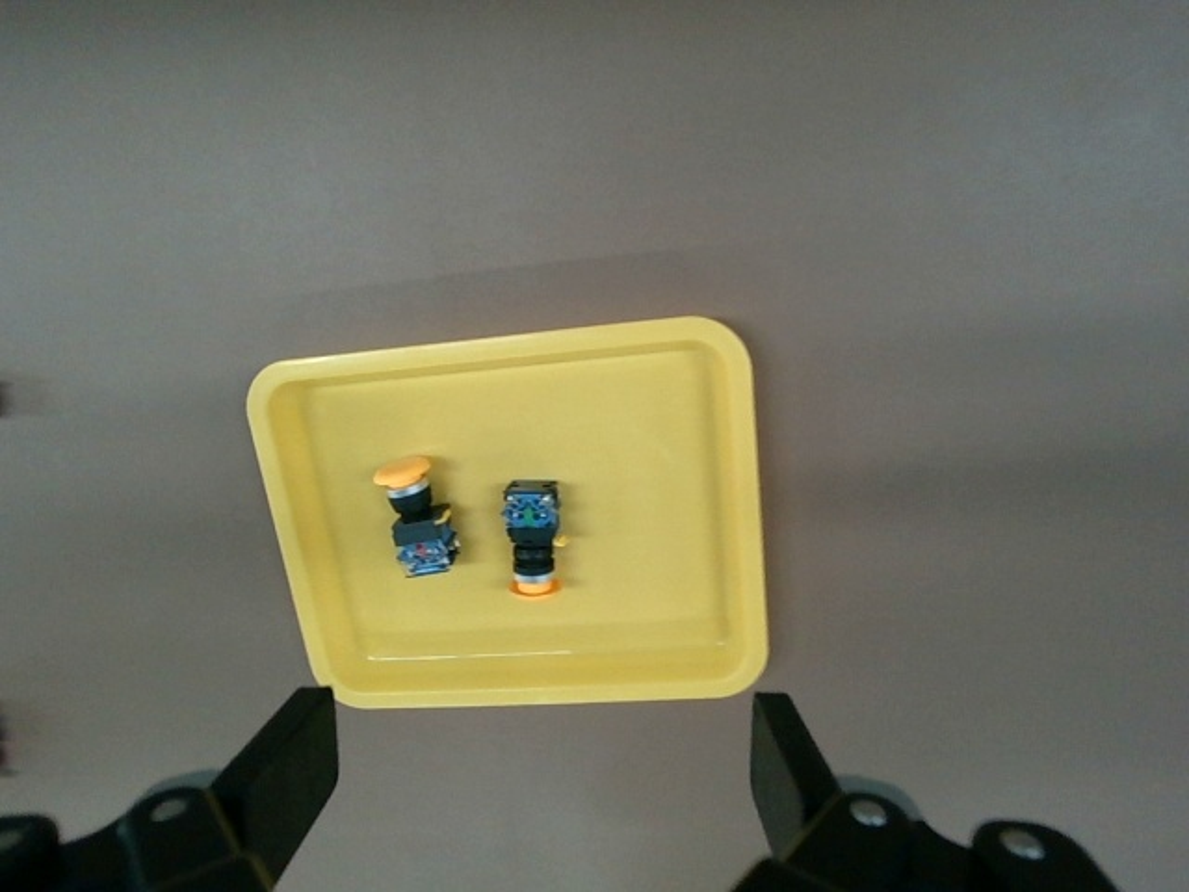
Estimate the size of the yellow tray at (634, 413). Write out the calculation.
Actual span ≈ 33.0 cm
Edge pixels: (281, 547), (758, 501)
Apparent span = sqrt((758 - 281)^2 + (547 - 501)^2) = 479 px
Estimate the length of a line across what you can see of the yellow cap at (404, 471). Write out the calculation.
Actual span ≈ 3.9 cm
Edge pixels: (374, 482), (430, 463)
Apparent span = sqrt((430 - 374)^2 + (482 - 463)^2) = 59 px
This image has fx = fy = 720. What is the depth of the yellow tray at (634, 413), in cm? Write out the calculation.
Distance from the camera = focal length * actual span / apparent span = 720 * 33.0 / 479 = 49.6 cm
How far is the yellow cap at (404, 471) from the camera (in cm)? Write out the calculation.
Distance from the camera = focal length * actual span / apparent span = 720 * 3.9 / 59 = 47.6 cm
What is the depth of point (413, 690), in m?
0.532
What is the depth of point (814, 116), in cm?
41.8
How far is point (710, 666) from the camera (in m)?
0.509
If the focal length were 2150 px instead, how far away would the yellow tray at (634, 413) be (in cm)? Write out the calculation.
Distance from the camera = focal length * actual span / apparent span = 2150 * 33.0 / 479 = 148.1 cm
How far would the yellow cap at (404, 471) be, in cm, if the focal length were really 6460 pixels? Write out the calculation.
Distance from the camera = focal length * actual span / apparent span = 6460 * 3.9 / 59 = 427.0 cm
